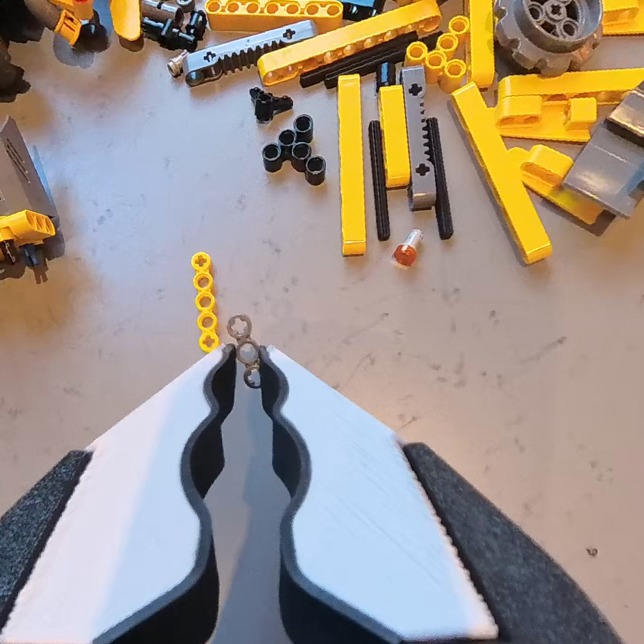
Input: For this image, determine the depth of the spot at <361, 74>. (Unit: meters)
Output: Roughly 0.219 meters.
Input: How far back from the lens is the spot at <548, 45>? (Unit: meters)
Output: The camera is 0.203 meters from the spot at <548, 45>.
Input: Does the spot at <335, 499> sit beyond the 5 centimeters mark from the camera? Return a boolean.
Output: true
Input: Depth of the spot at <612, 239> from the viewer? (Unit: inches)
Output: The camera is 7.9 inches from the spot at <612, 239>.
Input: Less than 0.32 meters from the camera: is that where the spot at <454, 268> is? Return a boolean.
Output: true
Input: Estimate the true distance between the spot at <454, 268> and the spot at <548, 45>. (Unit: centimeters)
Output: Around 7.9 centimeters.
